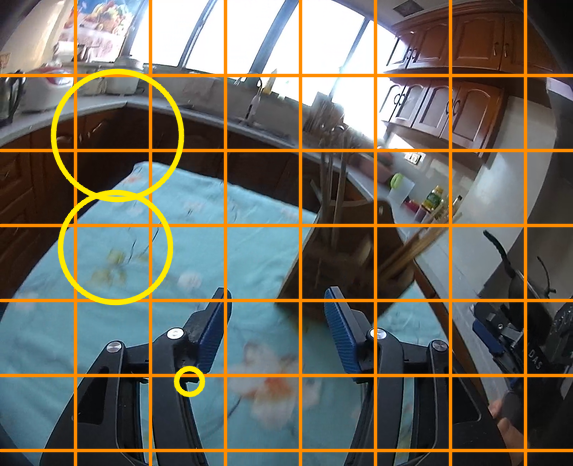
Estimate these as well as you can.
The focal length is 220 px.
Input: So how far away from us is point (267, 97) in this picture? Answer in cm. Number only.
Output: 145.2
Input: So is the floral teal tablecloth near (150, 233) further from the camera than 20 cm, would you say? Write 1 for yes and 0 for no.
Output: 1
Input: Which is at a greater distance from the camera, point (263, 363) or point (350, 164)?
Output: point (350, 164)
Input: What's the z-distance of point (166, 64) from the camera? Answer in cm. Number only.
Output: 130.6
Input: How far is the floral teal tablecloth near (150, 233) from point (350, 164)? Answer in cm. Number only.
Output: 157.8
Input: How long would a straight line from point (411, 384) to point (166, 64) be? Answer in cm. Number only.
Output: 233.0
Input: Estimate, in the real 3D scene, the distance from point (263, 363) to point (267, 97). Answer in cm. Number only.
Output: 171.6
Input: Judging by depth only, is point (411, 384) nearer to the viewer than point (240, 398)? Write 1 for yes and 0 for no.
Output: 0
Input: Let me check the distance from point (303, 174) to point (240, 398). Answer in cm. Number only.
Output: 120.1
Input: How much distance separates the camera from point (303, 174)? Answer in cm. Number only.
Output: 124.1
